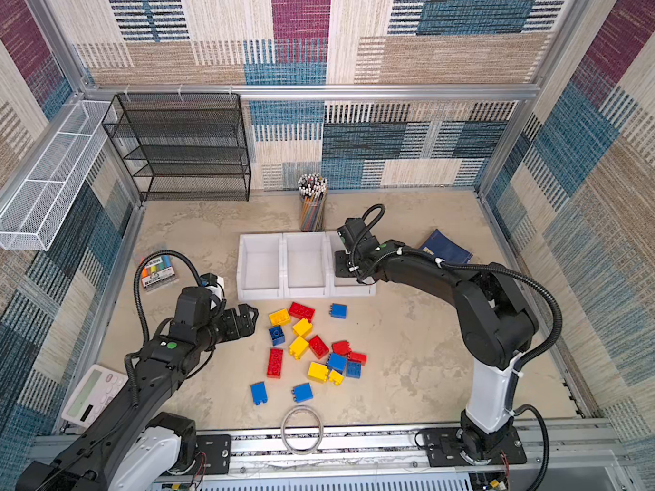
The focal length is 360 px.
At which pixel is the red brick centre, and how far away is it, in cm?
(316, 345), 88.4 cm
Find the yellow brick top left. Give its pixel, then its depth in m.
(281, 318), 0.932 m
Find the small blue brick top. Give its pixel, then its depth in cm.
(336, 311), 94.5 cm
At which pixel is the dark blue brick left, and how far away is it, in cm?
(277, 333), 87.5 cm
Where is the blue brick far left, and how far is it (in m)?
(259, 392), 0.818 m
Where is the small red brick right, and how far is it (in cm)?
(356, 356), 87.5 cm
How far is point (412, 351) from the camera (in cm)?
88.8
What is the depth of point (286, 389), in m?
0.83
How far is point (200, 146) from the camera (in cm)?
112.5
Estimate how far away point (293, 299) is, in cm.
94.9
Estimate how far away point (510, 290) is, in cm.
53.0
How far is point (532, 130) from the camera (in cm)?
100.9
